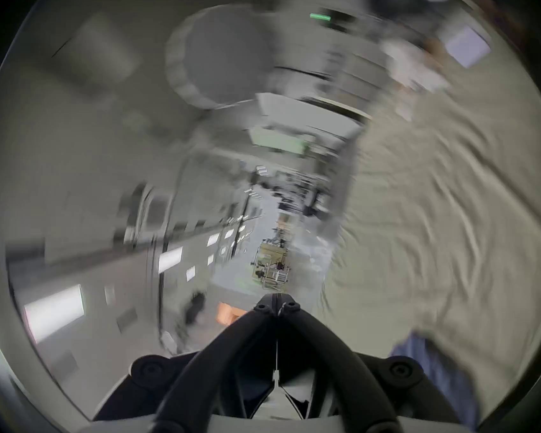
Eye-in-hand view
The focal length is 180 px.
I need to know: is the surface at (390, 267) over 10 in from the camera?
yes
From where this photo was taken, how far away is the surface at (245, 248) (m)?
Maybe 8.003 m.
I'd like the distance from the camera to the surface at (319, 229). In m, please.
About 3.823 m.
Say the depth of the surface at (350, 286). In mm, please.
Looks like 742 mm.
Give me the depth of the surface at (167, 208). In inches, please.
139.6 in, roughly.
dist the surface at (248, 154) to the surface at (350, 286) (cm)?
approx 599.4 cm
